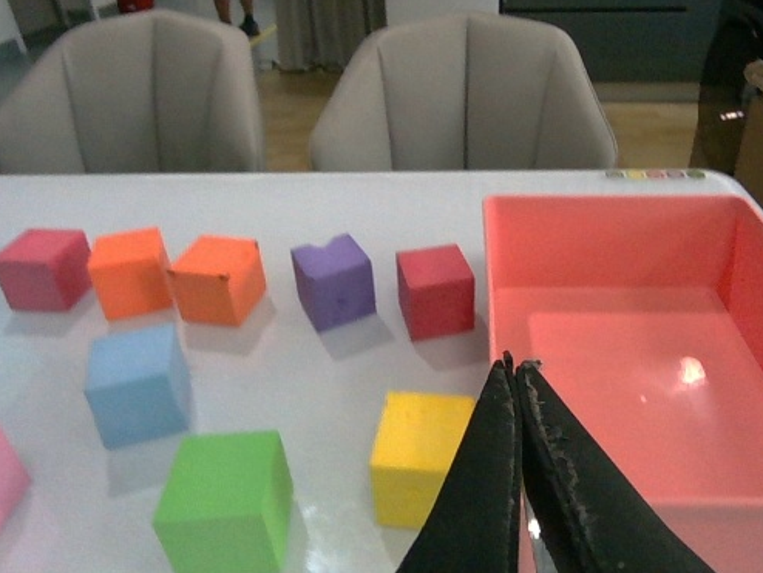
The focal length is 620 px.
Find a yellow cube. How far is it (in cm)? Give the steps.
Position in the image: (420, 451)
Edge pixels: (392, 527), (432, 394)
Span in the image = sqrt((432 - 392)^2 + (527 - 394)^2) = 139 px
True span ≈ 8.8 cm
Depth = focal length * true span / span in the image = 620 * 8.8 / 139 = 39.3 cm
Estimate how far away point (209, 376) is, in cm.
52.7
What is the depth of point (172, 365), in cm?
45.9
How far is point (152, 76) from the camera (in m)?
1.074
